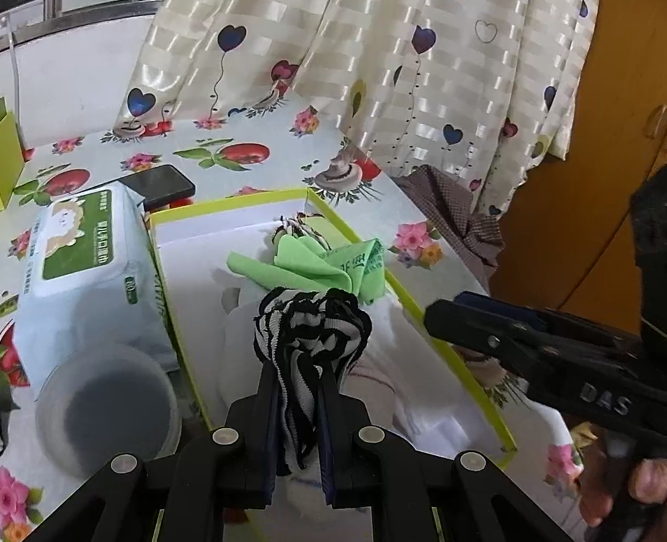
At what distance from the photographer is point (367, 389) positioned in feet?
0.508

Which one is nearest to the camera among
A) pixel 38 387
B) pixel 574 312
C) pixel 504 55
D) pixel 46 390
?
pixel 46 390

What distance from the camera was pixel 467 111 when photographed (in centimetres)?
63.3

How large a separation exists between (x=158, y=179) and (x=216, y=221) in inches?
4.52

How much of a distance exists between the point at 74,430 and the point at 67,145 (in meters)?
0.489

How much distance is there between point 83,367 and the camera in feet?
0.370

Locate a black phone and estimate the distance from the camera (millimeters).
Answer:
(161, 185), 310 millimeters

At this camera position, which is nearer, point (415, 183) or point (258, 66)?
point (258, 66)

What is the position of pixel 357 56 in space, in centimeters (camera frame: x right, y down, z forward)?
(5.4, -38.7, 50.5)

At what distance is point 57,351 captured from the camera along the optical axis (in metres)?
0.125

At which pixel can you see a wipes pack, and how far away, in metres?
(81, 260), 0.148 metres

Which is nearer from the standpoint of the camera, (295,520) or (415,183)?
(295,520)

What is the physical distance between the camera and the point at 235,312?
165 mm

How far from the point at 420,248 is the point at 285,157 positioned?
221mm

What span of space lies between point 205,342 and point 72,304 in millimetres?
92

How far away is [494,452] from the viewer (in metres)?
0.169

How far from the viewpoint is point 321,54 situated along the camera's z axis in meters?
0.462

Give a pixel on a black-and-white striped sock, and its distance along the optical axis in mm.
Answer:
(312, 325), 119 mm

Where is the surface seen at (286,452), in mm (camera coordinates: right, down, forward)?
(-15, 61, 99)

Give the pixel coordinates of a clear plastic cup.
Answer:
(108, 405)

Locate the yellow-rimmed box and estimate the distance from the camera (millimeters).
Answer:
[231, 201], 272 millimeters

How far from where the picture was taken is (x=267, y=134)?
0.460 metres
